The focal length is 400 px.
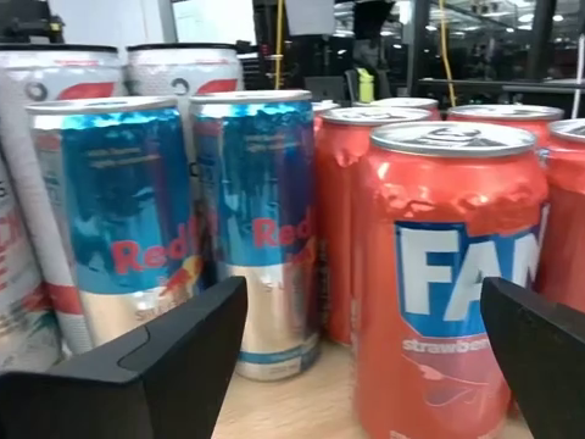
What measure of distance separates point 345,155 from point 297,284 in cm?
6.1

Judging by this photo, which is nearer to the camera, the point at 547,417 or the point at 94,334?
the point at 547,417

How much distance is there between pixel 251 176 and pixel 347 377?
0.361 feet

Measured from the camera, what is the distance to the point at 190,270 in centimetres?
17.6

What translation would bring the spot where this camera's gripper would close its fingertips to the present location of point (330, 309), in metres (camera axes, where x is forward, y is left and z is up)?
(0.094, 0.000, -0.026)

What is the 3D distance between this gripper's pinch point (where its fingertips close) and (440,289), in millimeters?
27

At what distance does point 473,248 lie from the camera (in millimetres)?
110

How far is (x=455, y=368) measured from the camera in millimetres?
125

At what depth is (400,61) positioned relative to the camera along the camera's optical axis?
3307mm

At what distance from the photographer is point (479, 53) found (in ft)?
10.64

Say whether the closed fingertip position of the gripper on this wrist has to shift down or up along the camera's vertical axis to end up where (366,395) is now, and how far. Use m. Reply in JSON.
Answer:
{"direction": "down", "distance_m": 0.049}

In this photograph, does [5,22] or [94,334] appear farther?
[5,22]

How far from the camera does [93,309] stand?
16.9 cm

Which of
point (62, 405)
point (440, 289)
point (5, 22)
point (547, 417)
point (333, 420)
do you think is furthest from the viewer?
point (5, 22)

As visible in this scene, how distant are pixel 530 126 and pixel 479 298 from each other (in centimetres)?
9.4

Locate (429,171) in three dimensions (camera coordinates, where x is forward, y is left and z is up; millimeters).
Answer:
(111, -40, 14)

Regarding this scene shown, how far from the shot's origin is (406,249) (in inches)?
4.62

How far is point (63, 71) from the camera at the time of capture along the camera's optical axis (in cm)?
17.3

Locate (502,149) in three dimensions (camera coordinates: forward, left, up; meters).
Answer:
(0.106, -0.059, 0.020)

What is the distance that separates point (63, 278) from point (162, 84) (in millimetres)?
106

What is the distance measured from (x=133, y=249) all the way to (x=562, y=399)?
14.4 centimetres

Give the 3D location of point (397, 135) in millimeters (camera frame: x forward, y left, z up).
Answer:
(126, -34, 27)

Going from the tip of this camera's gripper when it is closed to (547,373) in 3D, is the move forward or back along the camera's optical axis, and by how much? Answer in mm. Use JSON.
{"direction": "back", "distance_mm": 33}

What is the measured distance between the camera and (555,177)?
0.12 m

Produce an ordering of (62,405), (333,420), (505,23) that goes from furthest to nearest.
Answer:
(505,23)
(333,420)
(62,405)

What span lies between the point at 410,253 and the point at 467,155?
3.3 cm

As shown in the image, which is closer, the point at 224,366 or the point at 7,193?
the point at 224,366
